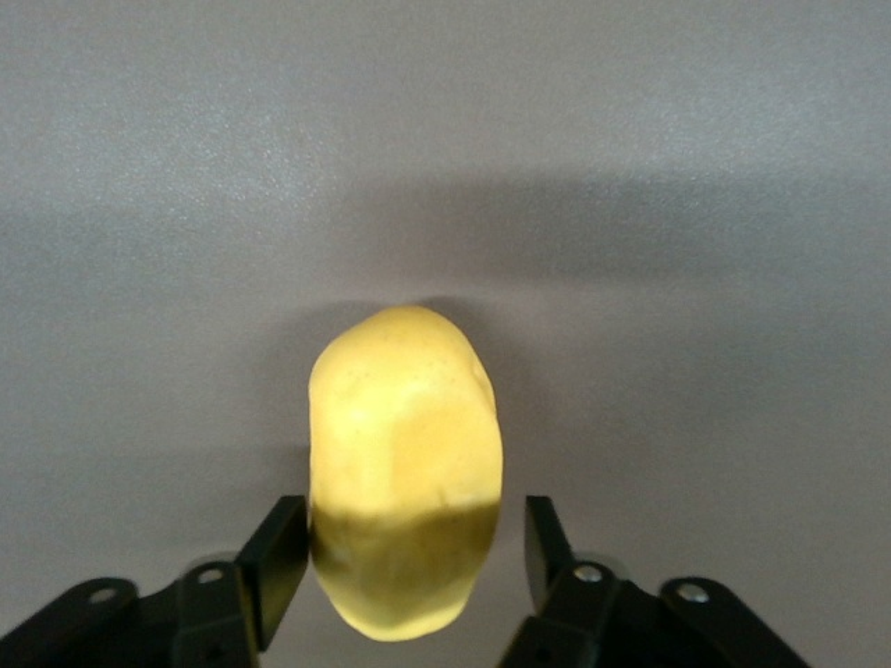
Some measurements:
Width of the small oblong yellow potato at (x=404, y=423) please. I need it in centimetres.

around 5.0 centimetres

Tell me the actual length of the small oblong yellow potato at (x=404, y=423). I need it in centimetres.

around 8.9 centimetres

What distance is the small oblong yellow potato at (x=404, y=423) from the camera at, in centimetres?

around 13.3 centimetres

